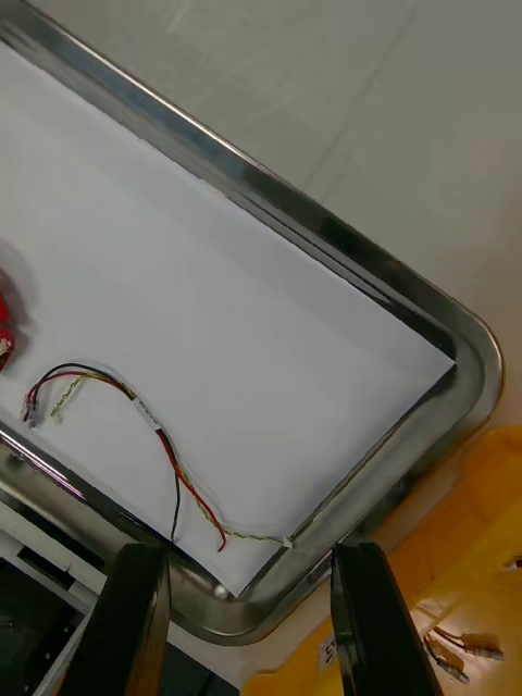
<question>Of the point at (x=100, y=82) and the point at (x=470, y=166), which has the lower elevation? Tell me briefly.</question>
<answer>It's the point at (x=470, y=166).</answer>
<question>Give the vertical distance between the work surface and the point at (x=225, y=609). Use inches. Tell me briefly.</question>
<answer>Its height is 0.7 inches.</answer>
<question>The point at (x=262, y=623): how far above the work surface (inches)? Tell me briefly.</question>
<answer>Its height is 1.2 inches.</answer>
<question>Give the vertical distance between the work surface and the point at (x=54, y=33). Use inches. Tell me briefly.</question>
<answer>It's 1.2 inches up.</answer>
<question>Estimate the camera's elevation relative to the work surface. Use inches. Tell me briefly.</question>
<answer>It's 9.2 inches up.</answer>
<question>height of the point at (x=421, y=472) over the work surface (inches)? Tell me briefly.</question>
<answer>It's 1.3 inches up.</answer>
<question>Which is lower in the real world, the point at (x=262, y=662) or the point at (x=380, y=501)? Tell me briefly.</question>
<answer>The point at (x=262, y=662) is lower.</answer>
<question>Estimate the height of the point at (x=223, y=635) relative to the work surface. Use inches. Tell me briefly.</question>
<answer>Its height is 1.3 inches.</answer>
